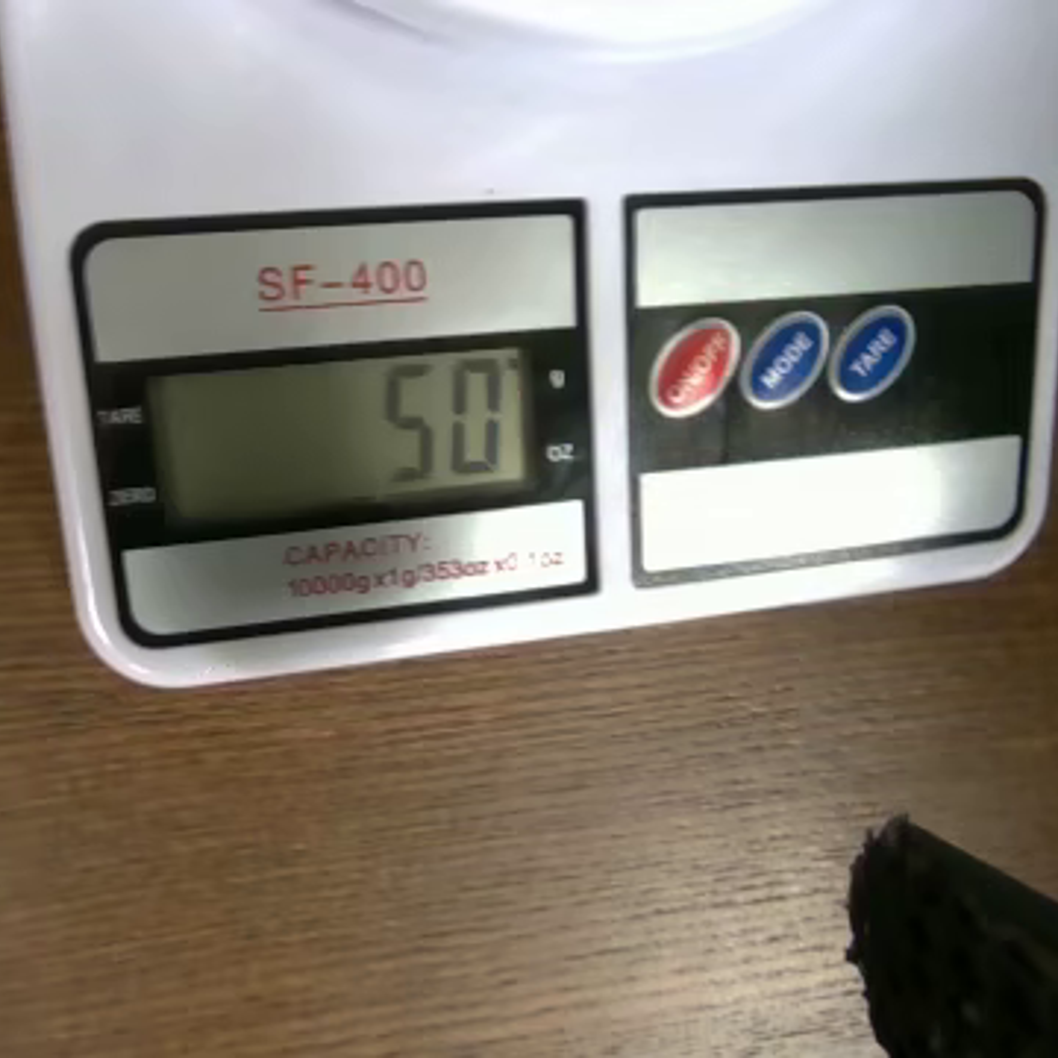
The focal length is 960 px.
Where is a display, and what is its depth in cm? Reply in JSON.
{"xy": [401, 427], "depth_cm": 13.1}
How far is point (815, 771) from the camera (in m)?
0.169
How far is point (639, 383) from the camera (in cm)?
13.7
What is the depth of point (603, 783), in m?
0.161
